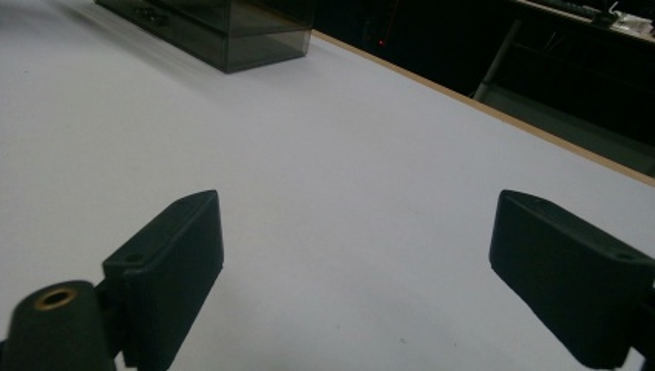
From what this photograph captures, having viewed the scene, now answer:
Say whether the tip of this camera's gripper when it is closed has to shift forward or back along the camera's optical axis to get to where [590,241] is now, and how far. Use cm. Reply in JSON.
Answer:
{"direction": "back", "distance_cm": 4.3}

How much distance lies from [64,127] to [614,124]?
5.912ft

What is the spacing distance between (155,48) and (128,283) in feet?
1.162

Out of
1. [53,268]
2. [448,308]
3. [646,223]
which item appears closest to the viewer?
[53,268]

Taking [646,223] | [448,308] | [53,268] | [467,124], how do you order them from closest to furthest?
[53,268] → [448,308] → [646,223] → [467,124]

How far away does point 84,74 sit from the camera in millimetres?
269

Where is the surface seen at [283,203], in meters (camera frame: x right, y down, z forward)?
(-0.026, 0.011, 0.203)

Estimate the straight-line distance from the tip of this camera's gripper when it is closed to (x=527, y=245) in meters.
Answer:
0.051

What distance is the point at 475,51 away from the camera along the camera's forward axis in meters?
1.625

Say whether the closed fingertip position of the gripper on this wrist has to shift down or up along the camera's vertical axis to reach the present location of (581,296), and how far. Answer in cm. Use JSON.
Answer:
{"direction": "down", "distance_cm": 1.7}

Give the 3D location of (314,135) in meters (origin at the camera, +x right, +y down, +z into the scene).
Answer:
(-0.010, -0.041, 0.277)

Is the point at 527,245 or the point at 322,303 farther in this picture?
the point at 322,303

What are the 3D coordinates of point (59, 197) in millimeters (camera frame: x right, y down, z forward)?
(-135, 6, 168)

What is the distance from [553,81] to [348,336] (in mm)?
1702

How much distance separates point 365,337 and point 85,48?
1.140ft

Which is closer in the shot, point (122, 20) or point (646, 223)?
point (646, 223)

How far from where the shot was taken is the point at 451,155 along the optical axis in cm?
30.5

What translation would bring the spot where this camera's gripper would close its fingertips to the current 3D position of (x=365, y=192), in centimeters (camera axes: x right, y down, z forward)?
(1.7, -0.2, 11.8)

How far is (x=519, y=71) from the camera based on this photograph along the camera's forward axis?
1.497 metres

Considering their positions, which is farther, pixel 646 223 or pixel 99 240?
pixel 646 223

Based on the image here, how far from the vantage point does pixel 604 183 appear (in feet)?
1.082

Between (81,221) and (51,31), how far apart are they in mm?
272

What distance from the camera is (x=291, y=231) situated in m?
0.187

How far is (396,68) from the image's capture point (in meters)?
0.514

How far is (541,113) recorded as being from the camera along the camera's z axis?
4.925 feet

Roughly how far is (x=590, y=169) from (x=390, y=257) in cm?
29.5

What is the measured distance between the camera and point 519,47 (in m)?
1.460
